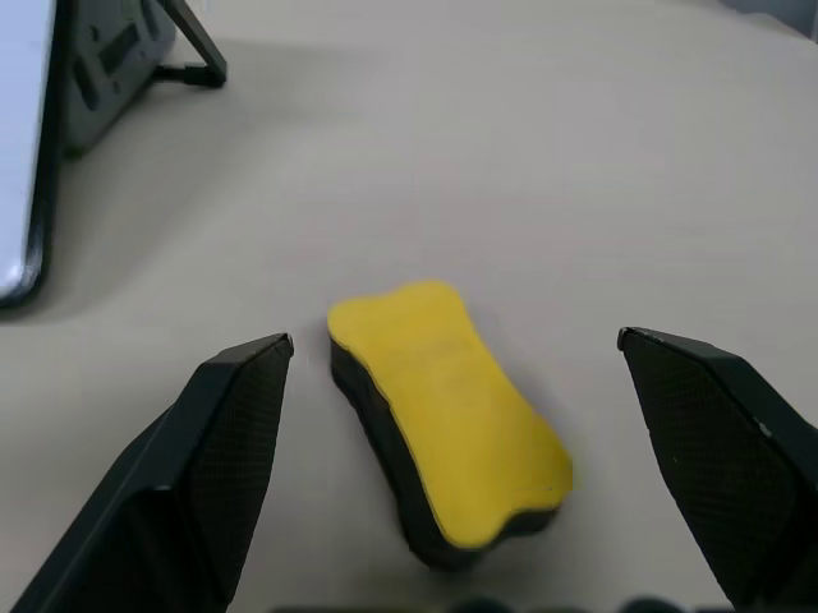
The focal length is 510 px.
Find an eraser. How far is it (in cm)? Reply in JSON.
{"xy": [449, 415], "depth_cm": 11.0}
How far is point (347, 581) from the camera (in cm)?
9.9
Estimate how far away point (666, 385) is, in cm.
8.6
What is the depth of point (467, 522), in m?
0.09
